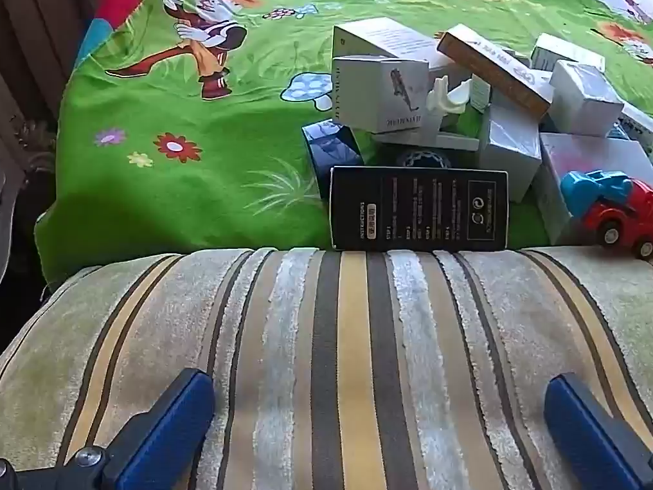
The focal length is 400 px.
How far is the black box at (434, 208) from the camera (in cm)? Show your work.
True span ≈ 8.5 cm
Endpoints: (328, 208), (508, 208)
Span in the image = 508 − 328 = 180 px
Depth = focal length × true span ÷ span in the image = 400 × 8.5 ÷ 180 = 18.9 cm
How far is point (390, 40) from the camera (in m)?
0.24
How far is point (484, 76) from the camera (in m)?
0.22
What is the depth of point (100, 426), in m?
0.10
